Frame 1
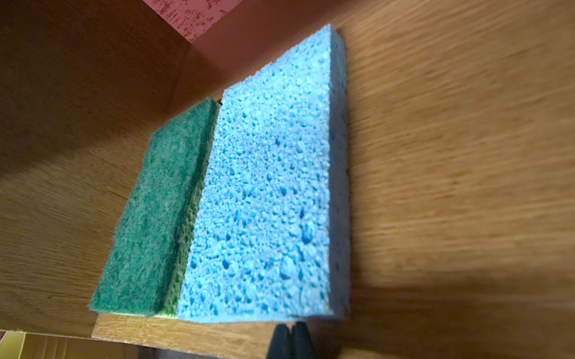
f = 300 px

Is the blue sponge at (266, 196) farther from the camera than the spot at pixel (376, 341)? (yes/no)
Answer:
Yes.
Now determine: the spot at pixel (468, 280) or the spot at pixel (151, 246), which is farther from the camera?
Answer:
The spot at pixel (151, 246).
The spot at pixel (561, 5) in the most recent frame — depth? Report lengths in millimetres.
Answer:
Approximately 90 mm.
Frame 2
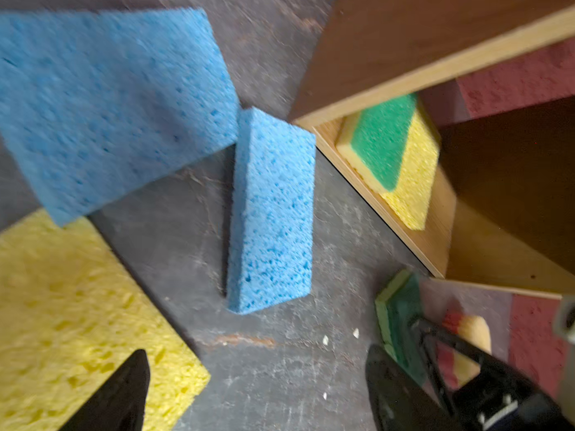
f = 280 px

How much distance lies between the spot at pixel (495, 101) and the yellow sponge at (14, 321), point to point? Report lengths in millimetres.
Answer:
Approximately 743 mm.
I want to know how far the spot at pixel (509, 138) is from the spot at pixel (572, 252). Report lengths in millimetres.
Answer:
Approximately 171 mm.
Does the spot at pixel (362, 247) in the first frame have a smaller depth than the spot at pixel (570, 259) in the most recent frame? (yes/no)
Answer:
Yes.
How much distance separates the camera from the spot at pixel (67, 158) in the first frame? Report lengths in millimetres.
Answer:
Approximately 204 mm.
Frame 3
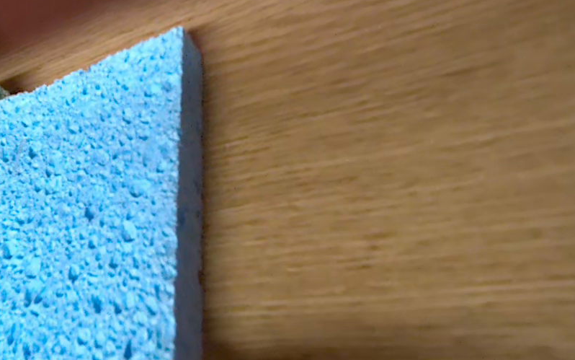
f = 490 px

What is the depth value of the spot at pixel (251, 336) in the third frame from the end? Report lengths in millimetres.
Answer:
Approximately 116 mm.
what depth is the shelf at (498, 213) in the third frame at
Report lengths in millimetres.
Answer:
Approximately 110 mm.
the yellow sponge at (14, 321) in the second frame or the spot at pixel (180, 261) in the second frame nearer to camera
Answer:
The yellow sponge at (14, 321) in the second frame.
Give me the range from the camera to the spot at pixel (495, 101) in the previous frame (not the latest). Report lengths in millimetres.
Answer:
Approximately 582 mm.
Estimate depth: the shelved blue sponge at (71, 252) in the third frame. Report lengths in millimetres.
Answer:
Approximately 112 mm.
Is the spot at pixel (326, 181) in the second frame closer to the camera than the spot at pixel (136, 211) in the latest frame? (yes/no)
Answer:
No.
